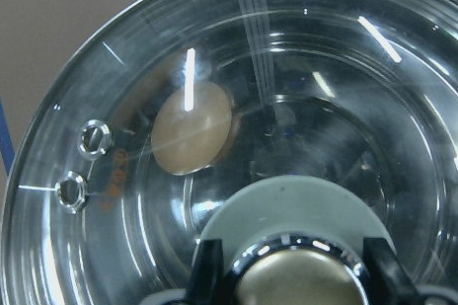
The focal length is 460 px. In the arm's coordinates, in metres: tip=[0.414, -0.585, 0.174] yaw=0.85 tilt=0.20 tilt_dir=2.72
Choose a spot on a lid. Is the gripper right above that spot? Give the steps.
Lid: at (338, 71)
Spot straight below the gripper: (291, 264)
Offset right in the picture ≈ 0.029 m
Offset up in the picture ≈ 0.080 m
Picture right, in the arm's axes = (cos(yaw), sin(yaw)) = (cos(0.85), sin(0.85)) = (0.660, 0.751)
Picture up, in the arm's axes = (-sin(yaw), cos(yaw)) = (-0.751, 0.660)
Move = offset right × picture right + offset up × picture up = 0.029 × (0.660, 0.751) + 0.080 × (-0.751, 0.660) = (-0.041, 0.075) m
New position = tip + move = (0.414, -0.585) + (-0.041, 0.075) = (0.373, -0.510) m
Length of the move = √((-0.041)² + 0.075²) = 0.085 m
Lined up (within 0.02 m)? 0.085 ≥ 0.02, so no
